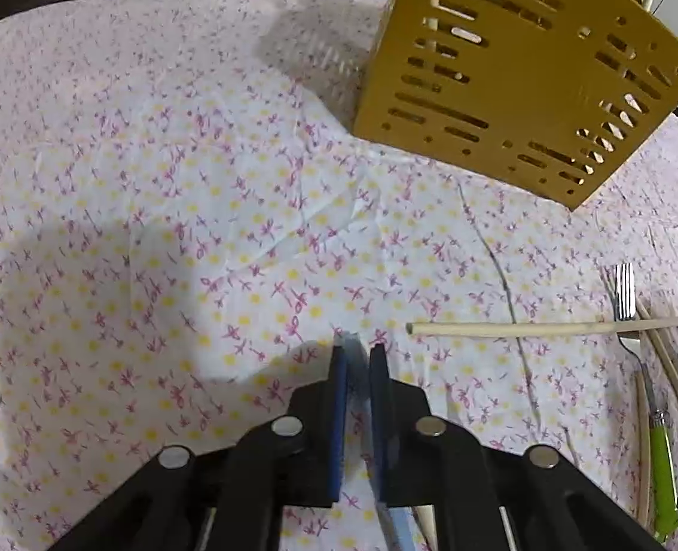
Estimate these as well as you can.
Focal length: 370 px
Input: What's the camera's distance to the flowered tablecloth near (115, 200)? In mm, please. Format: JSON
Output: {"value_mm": 141}
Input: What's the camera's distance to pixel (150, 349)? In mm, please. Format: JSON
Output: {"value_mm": 123}
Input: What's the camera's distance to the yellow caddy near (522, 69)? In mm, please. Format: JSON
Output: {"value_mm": 129}
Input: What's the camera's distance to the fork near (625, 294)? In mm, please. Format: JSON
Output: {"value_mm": 180}
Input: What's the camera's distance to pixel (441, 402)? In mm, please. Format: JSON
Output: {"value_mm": 136}
